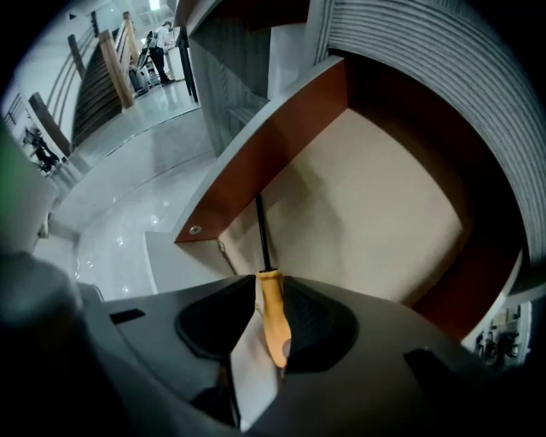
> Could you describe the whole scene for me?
A gripper with dark fingers is holding a yellow-handled screwdriver over an open drawer with reddish-brown sides and a pale bottom. The wide-angle view is tilted, with grey ridged furniture around the drawer. In the background there is a shiny pale floor, a staircase with wooden posts and a person standing further off.
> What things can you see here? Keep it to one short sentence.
A screwdriver, an open drawer, gripper fingers, a staircase and a person in the background.
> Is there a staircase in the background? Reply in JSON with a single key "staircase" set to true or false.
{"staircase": true}
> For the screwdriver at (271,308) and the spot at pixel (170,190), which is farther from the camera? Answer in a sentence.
The spot at pixel (170,190) is deeper.
